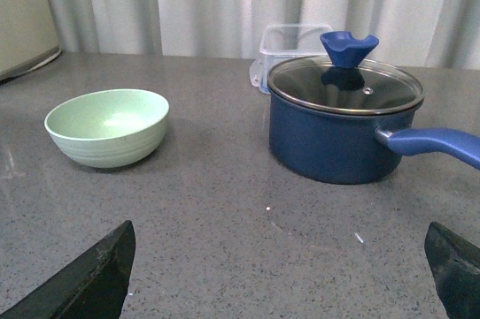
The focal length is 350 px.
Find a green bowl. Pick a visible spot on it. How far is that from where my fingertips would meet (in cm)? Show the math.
Where the fingertips would meet: at (272, 231), depth ≈ 10.0 cm
Green bowl: at (107, 129), depth ≈ 46.2 cm
Ahead = object depth - fingertip depth = 46.2 - 10.0 = 36.2 cm
Right of the fingertips ≈ -18.8 cm
Down from the fingertips ≈ -5.2 cm
Straight-line distance = √(ahead² + right² + down²) = √(36.2² + (-18.8)² + (-5.2)²) = 41.1 cm
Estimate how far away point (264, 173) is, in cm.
40.0
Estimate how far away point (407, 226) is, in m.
0.329
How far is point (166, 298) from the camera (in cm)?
26.0
